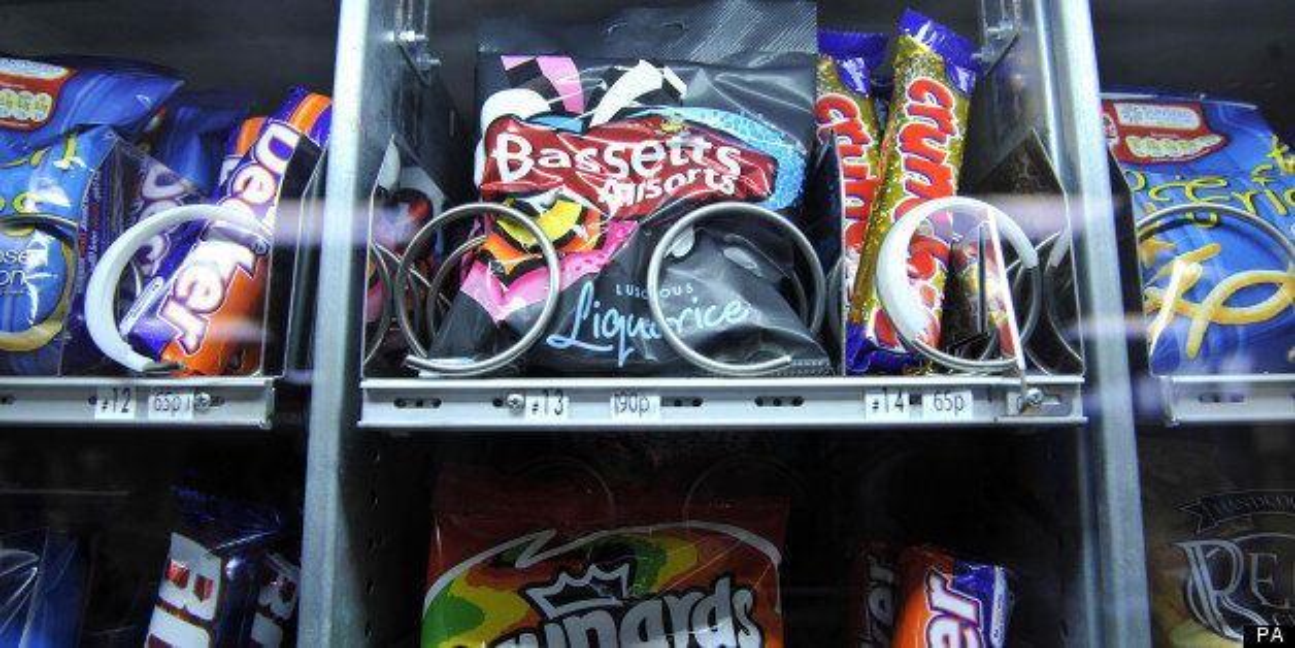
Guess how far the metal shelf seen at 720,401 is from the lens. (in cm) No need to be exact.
About 54 cm

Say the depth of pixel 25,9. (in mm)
About 742 mm

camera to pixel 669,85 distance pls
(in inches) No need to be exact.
About 25 in

